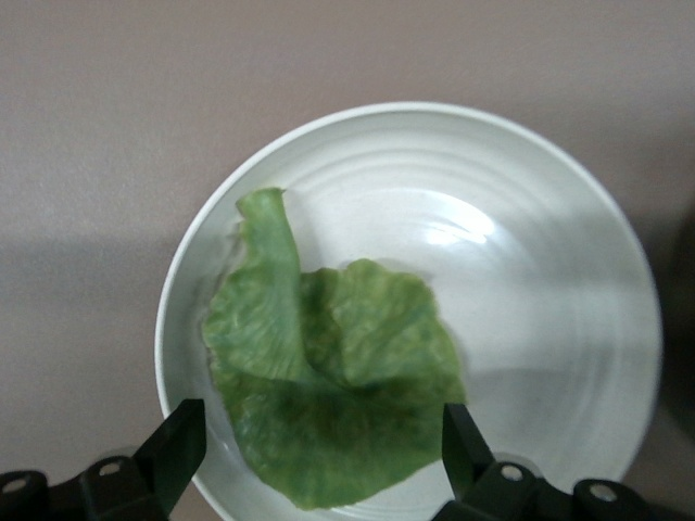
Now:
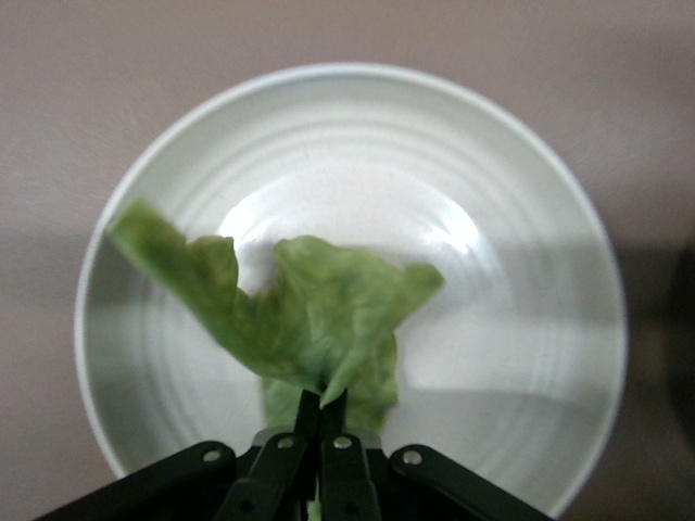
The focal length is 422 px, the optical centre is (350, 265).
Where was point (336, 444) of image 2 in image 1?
on the gripper
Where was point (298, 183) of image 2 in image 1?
[336, 214]
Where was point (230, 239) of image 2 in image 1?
moved
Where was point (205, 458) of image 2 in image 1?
on the gripper
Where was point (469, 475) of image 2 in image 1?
on the gripper
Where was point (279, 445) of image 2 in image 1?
on the gripper
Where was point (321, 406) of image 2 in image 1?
on the gripper
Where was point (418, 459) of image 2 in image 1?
on the gripper
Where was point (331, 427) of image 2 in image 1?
on the gripper
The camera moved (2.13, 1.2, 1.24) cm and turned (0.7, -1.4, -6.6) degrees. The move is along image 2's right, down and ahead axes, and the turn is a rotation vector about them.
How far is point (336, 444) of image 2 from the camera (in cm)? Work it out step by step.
Same point in image 1: it moves with the camera, so can't triangulate
Depth ≈ 11.6 cm
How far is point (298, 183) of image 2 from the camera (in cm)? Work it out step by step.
Same point in image 1: (336, 214)
Lens distortion: small
With the camera's turn undone = (336, 214) rotated by (-0.7, 1.4, 6.6) degrees = (352, 219)
Shift in x = 352 - 298 = 54 px
Pixels from centre = 352 - 350 = 2 px
Depth = (focal length · move right - pixels from centre · move ahead) / shift = (422 · 2.13 - 2 · 1.24) / 54 = (898.86 - 2.48) / 54 = 896.38 / 54 = 16.6 cm
